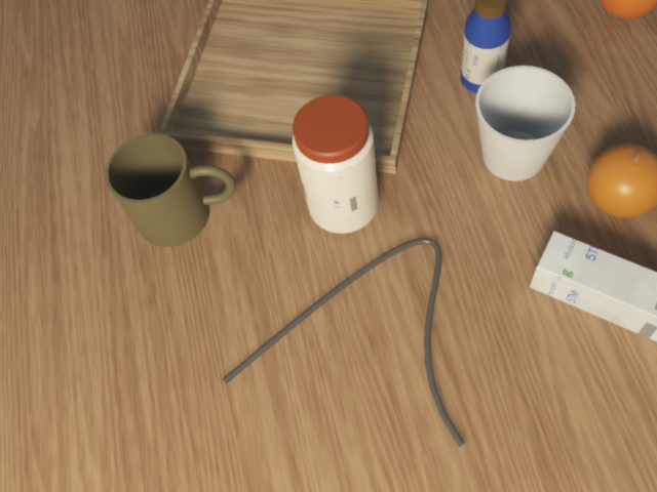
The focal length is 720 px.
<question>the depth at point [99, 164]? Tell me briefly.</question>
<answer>30.7 in from the camera.</answer>
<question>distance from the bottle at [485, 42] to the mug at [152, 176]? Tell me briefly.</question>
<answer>Roughly 14.1 in in a straight line.</answer>
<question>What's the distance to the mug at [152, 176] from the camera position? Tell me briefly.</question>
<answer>Roughly 28.9 in.</answer>
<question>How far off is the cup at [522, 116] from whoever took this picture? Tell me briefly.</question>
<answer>It's about 28.5 in away.</answer>
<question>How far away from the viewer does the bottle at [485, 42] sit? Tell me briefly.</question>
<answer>Maybe 27.7 in.</answer>
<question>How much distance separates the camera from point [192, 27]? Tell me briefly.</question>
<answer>Approximately 33.9 in.</answer>
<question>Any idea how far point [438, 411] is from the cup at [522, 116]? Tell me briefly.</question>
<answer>About 12.2 in, straight-line.</answer>
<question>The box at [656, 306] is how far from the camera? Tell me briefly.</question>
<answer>It's about 23.5 in away.</answer>
